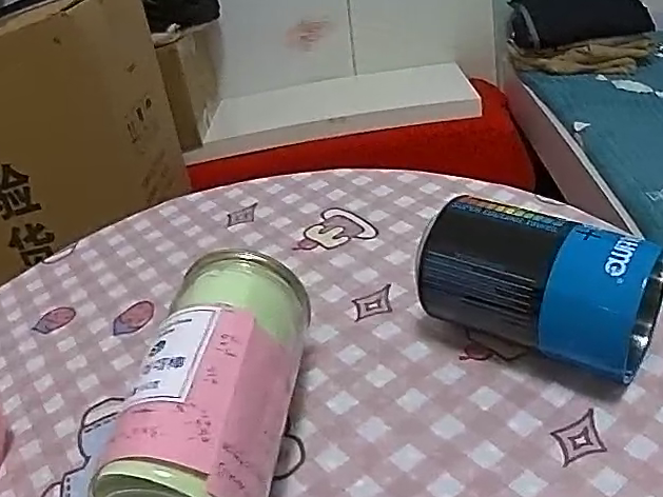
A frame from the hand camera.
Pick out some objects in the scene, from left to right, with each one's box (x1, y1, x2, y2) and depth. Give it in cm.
1. cardboard box: [153, 24, 218, 151], 128.6 cm
2. white flat box: [184, 64, 481, 164], 146.1 cm
3. red fabric item: [188, 79, 535, 191], 141.0 cm

